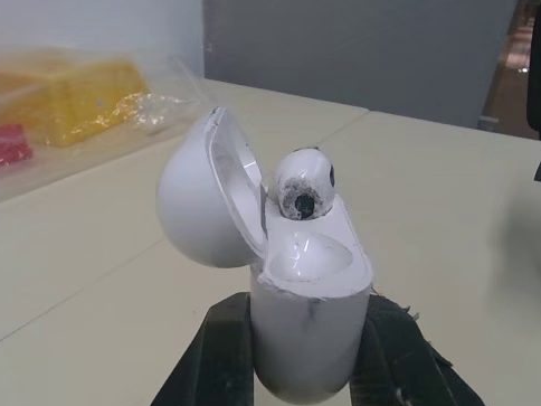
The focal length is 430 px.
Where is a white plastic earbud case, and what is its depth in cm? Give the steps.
Position in the image: (311, 267)
Endpoints: (194, 125), (352, 369)
Size in the image = sqrt((352 - 194)^2 + (369 - 125)^2) = 291 px
Real size ≈ 5.0 cm
Distance = focal length * real size / size in the image = 430 * 5.0 / 291 = 7.4 cm
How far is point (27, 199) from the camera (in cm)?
36.1
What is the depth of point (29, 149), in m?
0.431
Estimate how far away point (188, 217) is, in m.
0.067
